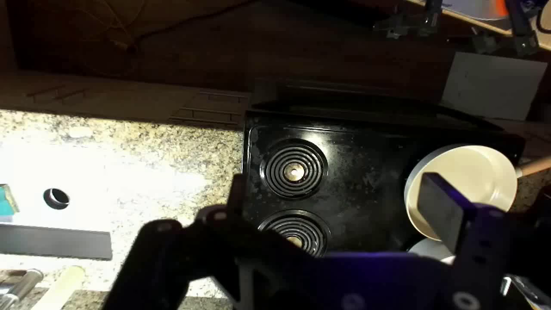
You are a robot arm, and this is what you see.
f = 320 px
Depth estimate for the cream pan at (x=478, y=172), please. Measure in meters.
0.855
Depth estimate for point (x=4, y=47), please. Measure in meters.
1.511
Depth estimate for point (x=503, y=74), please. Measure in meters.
1.687
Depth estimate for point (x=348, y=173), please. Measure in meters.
0.876
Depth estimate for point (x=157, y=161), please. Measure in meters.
0.952
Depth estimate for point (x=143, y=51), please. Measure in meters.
1.629
